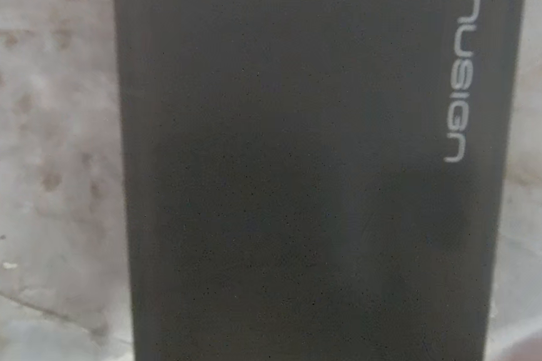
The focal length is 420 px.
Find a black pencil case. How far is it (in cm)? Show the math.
Pixel: (317, 182)
Opposite edges: (127, 232), (496, 232)
Size in the image = 496 - 127 = 369 px
Actual size ≈ 6.7 cm
Depth = focal length × actual size / size in the image = 420 × 6.7 / 369 = 7.6 cm
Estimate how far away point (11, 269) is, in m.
0.101
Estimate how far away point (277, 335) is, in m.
0.079
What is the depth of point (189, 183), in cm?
7.3
